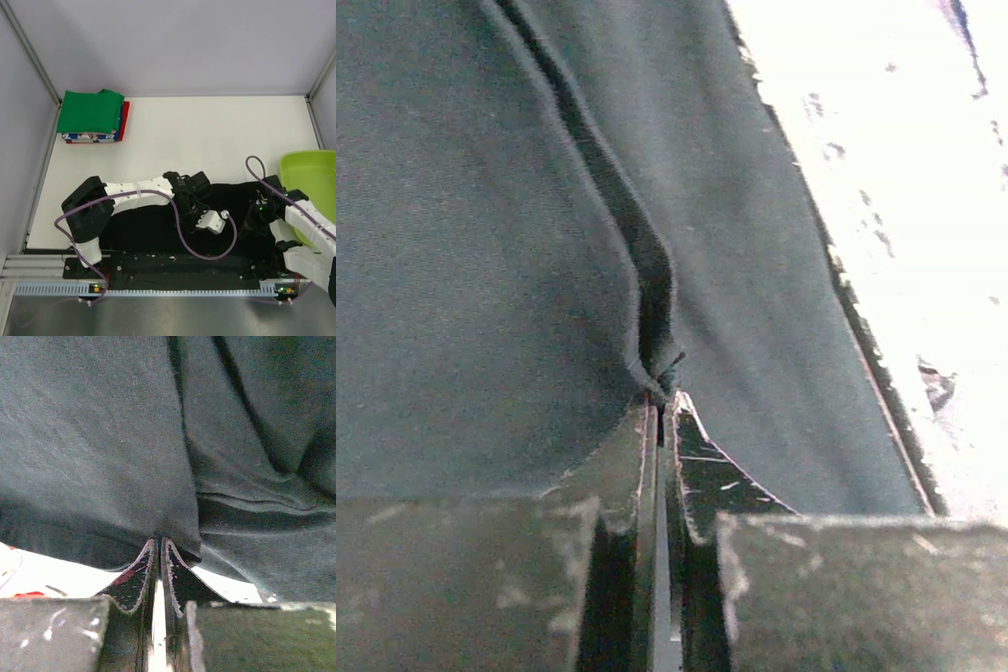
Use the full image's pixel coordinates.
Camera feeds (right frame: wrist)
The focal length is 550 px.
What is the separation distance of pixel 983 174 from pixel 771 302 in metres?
0.081

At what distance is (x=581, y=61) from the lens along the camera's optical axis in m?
0.148

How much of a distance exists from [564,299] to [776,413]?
0.082 meters

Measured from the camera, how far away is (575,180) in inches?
6.12

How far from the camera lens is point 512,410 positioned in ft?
0.594

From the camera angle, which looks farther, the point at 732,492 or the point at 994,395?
the point at 994,395

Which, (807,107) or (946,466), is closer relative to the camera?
(807,107)

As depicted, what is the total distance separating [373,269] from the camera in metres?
0.157

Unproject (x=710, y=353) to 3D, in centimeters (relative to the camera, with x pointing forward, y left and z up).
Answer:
(18.1, -1.3, -0.6)

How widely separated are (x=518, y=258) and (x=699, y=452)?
94 millimetres

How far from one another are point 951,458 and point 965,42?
146mm

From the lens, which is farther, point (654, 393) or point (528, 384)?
point (528, 384)

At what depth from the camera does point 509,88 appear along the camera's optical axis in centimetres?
14.6

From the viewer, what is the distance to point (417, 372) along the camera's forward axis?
170 mm

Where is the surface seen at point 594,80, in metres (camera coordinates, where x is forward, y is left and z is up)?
(0.151, 0.022, 0.071)

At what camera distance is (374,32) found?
0.453 ft

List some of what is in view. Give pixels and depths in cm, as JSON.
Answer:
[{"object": "black cloth", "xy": [415, 238], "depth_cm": 15.8}]

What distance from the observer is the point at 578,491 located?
8.1cm
